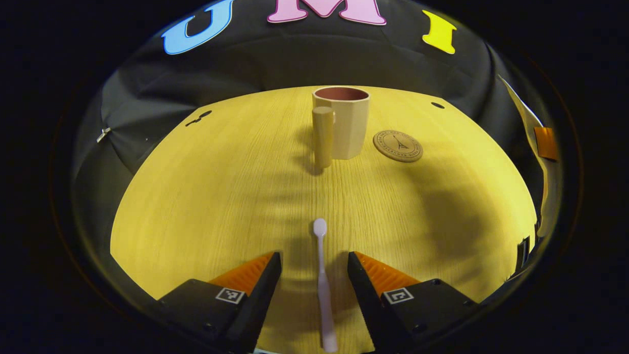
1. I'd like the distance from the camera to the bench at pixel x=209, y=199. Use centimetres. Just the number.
20.1
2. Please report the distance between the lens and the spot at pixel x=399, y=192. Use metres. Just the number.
0.190
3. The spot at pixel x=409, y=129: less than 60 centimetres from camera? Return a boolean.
true
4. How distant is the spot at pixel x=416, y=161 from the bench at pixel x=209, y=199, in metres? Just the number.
0.327
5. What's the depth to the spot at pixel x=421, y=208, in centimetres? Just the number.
17.2
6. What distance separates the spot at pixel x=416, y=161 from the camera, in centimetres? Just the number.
22.6
